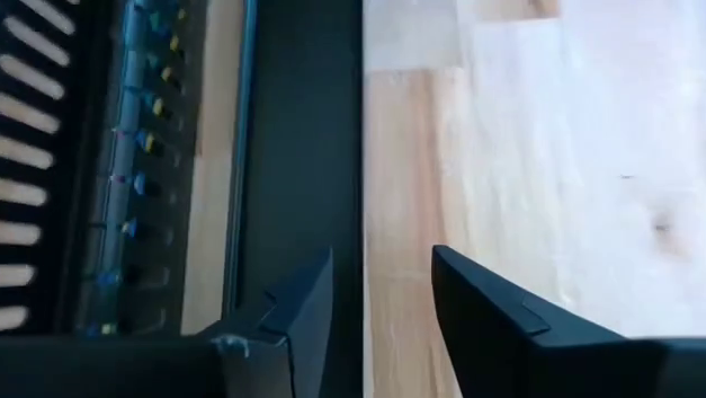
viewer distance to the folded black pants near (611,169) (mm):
no folded black pants in this image
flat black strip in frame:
yes
